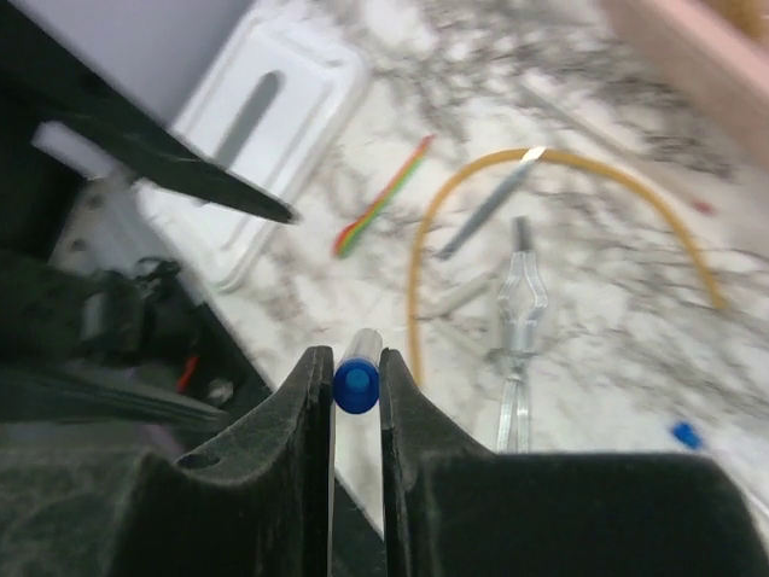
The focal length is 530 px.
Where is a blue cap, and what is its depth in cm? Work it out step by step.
Location: (354, 383)
Edge pixels: (356, 357), (356, 413)
Size in pixels = 413 − 357 = 56 px
Physical size ≈ 1.3 cm
Depth = focal length × physical size / size in pixels = 530 × 1.3 / 56 = 12.3 cm
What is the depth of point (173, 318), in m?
0.55
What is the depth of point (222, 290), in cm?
57.0
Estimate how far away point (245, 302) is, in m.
0.56
